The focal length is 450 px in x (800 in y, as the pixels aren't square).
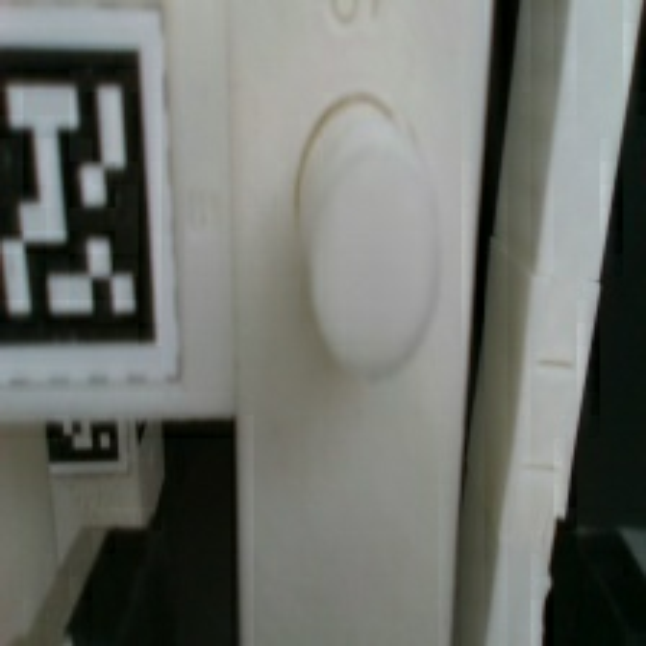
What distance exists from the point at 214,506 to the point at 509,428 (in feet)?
0.340

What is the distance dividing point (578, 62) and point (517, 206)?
0.029 m

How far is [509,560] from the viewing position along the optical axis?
14.8cm

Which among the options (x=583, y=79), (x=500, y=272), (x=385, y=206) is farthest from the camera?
(x=500, y=272)

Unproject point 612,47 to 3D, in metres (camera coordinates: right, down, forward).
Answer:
(0.078, -0.042, 0.125)

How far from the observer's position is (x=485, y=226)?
15.9 cm

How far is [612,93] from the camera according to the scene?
0.127 m

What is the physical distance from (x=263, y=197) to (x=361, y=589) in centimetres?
3.4

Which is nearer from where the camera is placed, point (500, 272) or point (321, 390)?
point (321, 390)

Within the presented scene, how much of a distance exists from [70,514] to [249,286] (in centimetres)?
11.2

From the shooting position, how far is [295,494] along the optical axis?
0.063 m

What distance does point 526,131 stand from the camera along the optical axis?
14.1 cm

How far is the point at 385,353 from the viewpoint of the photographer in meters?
0.046

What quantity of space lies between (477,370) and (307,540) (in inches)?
4.59

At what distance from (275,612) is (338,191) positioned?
38 mm

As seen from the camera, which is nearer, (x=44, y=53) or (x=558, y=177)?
(x=44, y=53)

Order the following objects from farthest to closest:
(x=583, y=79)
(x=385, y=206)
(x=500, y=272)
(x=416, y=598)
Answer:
(x=500, y=272), (x=583, y=79), (x=416, y=598), (x=385, y=206)

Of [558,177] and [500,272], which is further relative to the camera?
[500,272]

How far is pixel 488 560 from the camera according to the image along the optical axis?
0.153 meters

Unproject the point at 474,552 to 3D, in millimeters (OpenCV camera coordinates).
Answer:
(52, 47, 163)

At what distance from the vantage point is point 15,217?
54 millimetres

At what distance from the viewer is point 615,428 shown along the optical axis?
0.576 feet

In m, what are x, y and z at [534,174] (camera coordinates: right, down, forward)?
(0.062, -0.024, 0.136)
